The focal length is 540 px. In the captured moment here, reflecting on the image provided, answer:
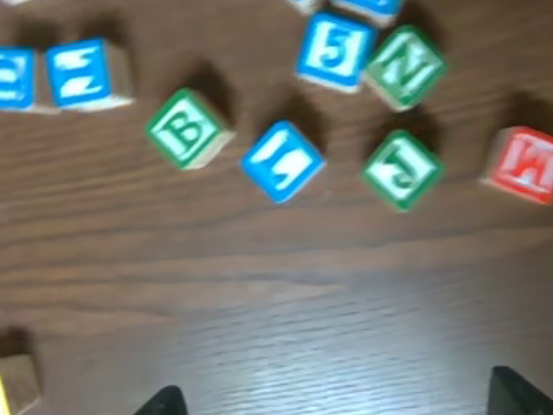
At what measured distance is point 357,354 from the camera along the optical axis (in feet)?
1.00

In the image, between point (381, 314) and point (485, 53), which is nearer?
point (485, 53)

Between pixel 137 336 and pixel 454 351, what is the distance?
0.613 feet

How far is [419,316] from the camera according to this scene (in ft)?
0.97

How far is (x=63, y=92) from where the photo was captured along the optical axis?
28.9cm

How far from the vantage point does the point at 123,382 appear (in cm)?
33.4

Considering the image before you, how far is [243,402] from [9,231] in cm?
17.4

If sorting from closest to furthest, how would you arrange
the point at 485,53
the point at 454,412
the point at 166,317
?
the point at 485,53
the point at 454,412
the point at 166,317

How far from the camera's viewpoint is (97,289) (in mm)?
331

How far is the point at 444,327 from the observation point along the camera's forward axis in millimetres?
295

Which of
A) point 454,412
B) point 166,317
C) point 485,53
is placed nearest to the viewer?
point 485,53

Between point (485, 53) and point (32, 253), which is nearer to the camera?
point (485, 53)

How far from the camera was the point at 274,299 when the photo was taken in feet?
1.02

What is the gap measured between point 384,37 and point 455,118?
0.06 metres

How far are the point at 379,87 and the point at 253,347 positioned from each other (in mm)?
164

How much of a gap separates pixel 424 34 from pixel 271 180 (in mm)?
112

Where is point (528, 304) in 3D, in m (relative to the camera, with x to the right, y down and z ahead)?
(0.140, 0.054, 0.285)

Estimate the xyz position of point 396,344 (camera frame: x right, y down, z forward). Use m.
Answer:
(0.069, 0.078, 0.301)

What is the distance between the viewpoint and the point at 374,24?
273mm

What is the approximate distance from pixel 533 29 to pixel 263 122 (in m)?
0.15

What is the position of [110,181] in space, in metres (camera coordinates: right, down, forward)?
(-0.095, -0.015, 0.322)

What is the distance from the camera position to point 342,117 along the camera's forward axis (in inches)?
11.56

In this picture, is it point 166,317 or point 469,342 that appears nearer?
point 469,342
